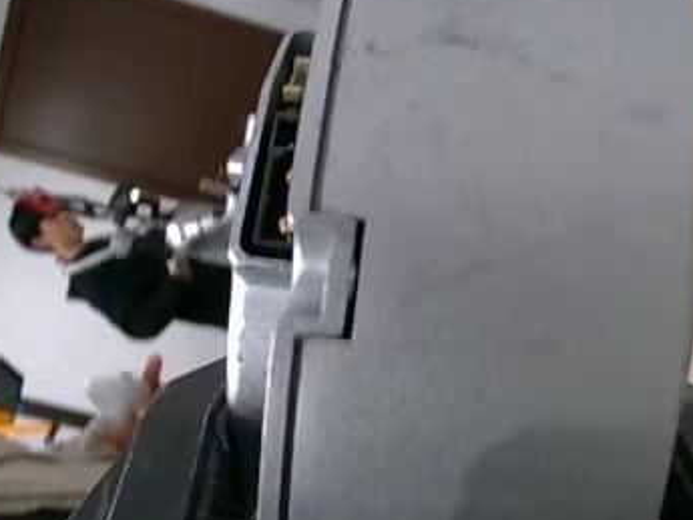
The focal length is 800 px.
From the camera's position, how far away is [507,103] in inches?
2.76

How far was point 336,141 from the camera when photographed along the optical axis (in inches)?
2.73

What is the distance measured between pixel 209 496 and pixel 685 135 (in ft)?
0.170

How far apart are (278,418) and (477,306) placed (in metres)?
0.019

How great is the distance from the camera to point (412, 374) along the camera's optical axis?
64mm

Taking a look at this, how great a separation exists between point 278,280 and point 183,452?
0.061 ft

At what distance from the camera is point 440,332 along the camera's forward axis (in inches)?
2.53

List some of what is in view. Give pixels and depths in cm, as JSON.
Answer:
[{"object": "round grey metal motor housing", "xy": [487, 294], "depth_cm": 6.5}, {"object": "notched grey lid", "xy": [296, 310], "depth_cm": 6.5}]

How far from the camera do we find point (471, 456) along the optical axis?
0.063 metres

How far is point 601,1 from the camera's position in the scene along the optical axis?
2.95 inches

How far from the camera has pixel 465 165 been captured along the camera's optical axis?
0.068 meters

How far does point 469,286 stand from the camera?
0.213ft

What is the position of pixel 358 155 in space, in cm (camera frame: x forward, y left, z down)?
(6.9, -0.1, -0.9)

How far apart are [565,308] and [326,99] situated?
27mm

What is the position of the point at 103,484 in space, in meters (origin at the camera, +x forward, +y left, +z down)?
(0.072, 0.023, 0.021)
